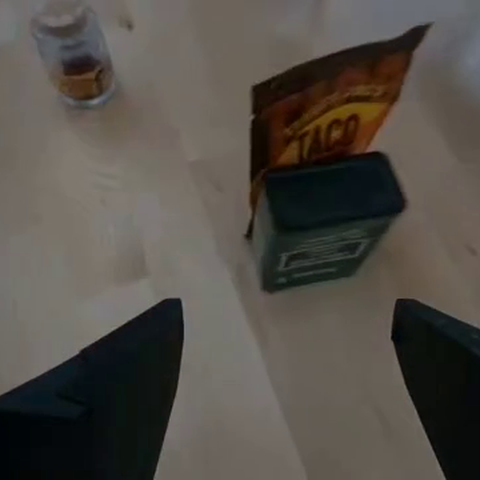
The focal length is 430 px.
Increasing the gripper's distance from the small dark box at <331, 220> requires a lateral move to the left.
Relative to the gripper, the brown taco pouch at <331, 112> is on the right.
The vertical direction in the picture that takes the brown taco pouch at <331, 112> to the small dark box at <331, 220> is down.
